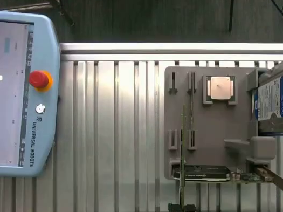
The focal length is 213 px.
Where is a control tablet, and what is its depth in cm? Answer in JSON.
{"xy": [21, 91], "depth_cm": 38.0}
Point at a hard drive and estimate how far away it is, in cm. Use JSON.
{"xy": [277, 103], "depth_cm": 31.5}
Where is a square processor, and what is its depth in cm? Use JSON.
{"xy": [220, 87], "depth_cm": 39.9}
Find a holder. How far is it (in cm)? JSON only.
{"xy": [215, 135], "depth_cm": 41.0}
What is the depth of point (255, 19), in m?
1.30
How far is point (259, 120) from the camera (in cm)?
37.2
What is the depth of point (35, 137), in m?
0.38
